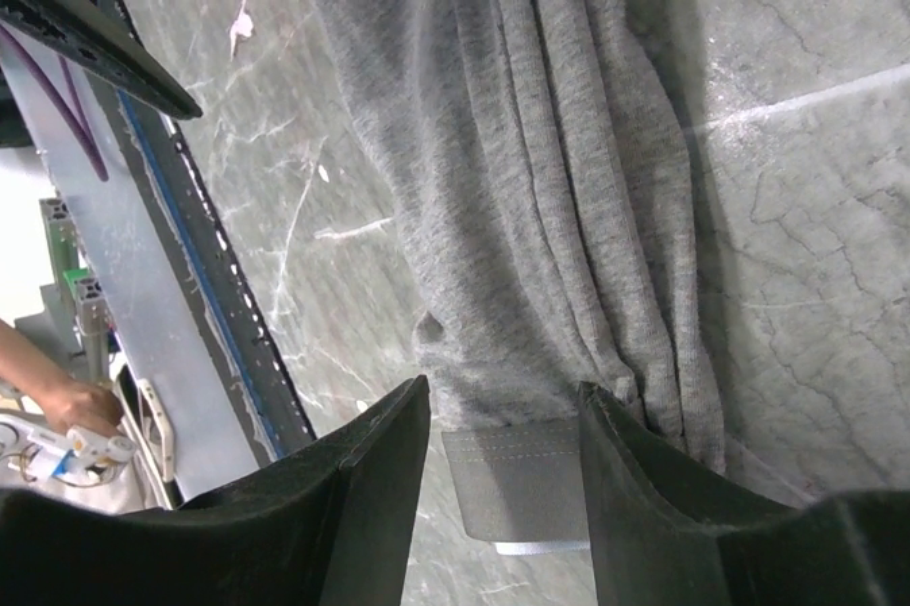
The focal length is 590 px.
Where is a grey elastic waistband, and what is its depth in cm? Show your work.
Position in the image: (515, 464)
Endpoints: (509, 427), (520, 541)
Apparent size = √((520 - 509)² + (541 - 427)²) = 115 px
Physical size ≈ 3.1 cm
Distance from the camera = focal length × physical size / apparent size = 590 × 3.1 / 115 = 15.9 cm
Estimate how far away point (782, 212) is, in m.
0.111
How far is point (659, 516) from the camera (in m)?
0.065
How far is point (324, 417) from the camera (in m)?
0.311
